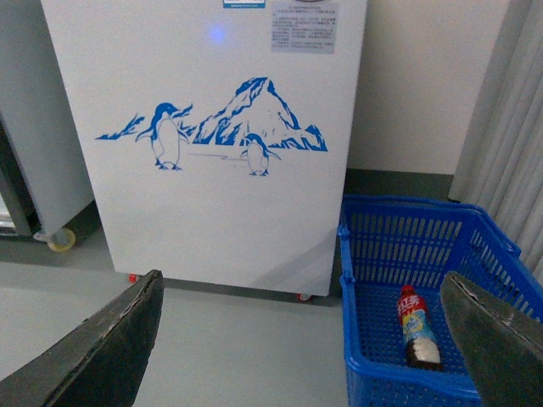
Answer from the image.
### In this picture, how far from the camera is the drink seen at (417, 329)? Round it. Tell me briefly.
About 67cm.

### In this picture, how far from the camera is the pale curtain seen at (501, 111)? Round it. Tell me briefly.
About 90cm.

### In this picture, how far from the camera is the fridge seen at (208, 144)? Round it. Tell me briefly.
About 63cm.

